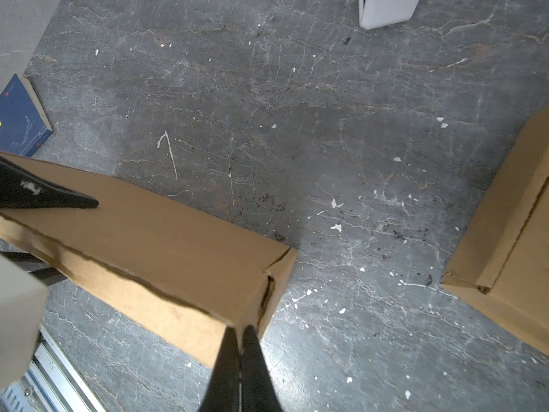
Q1. Should a centred tool travel towards or away from the left side of the frame to grab the white block seen at (387, 6)?
A1. away from

Q2. Is the horizontal gap from the cardboard seen at (521, 266) to the left edge bigger than half the image width?
A2. yes

